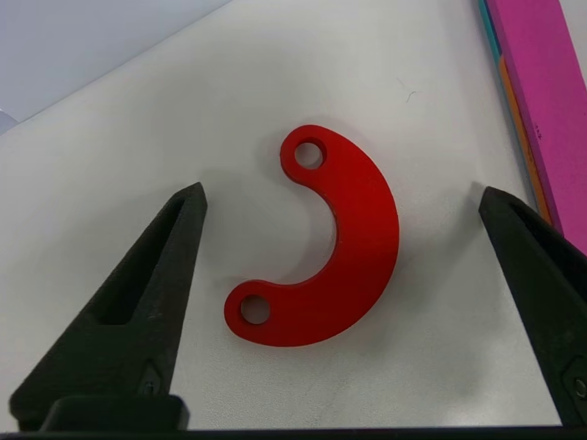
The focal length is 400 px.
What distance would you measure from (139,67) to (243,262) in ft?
0.249

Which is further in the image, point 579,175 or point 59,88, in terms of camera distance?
point 59,88

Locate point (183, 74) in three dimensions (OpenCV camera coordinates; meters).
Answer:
(-0.037, -0.049, 0.135)

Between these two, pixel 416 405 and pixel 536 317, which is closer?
pixel 536 317

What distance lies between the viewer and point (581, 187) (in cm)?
11.4

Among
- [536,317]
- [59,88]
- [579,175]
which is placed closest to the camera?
[536,317]

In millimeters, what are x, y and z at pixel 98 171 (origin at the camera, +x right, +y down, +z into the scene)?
(-64, -16, 134)

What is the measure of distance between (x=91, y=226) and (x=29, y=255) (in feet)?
0.073

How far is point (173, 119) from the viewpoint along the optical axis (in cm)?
13.4

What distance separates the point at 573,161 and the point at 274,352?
0.109m

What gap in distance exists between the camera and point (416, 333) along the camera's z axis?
0.397ft

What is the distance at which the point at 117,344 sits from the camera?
0.073 metres

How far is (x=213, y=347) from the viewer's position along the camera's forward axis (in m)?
0.124

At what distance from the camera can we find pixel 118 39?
132 mm

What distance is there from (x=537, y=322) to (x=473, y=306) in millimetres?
32

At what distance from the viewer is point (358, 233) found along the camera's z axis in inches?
4.80

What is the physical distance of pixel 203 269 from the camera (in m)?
0.126

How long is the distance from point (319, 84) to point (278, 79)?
0.046ft

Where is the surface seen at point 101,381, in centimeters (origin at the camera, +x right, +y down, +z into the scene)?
(-3.1, 2.7, 6.6)

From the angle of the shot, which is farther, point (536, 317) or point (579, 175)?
point (579, 175)

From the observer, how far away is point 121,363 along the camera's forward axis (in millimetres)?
69

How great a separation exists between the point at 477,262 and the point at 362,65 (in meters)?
0.075

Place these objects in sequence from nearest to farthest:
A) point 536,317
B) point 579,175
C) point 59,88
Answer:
point 536,317 < point 579,175 < point 59,88
